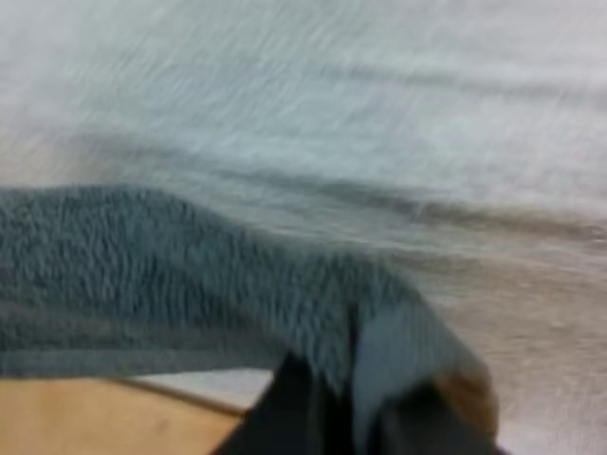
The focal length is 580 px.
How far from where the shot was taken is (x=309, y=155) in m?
0.353

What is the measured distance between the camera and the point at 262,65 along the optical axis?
36.7 centimetres

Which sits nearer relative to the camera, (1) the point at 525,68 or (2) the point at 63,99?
(1) the point at 525,68

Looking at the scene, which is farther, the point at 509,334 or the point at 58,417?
the point at 58,417

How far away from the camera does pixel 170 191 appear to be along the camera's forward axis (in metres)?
0.380

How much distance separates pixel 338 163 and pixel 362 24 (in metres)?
0.085

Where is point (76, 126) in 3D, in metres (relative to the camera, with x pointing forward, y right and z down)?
(0.406, -0.163, -0.077)

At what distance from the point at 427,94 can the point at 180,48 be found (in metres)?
0.167

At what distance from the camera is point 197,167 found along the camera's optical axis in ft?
1.232

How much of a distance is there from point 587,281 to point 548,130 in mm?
83

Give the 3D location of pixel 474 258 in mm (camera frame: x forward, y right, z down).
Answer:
(321, 91, 12)

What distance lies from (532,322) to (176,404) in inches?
8.74

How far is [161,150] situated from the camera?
384mm

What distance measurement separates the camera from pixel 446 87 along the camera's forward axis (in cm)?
33.1

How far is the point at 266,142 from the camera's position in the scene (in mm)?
362

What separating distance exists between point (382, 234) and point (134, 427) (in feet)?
0.677

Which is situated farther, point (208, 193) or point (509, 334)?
point (208, 193)

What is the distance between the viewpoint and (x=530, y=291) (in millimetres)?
311

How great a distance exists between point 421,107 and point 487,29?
5.5 centimetres

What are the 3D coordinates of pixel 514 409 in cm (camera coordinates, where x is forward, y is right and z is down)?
(31.1, 10.9, 9.3)

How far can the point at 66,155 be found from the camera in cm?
40.7
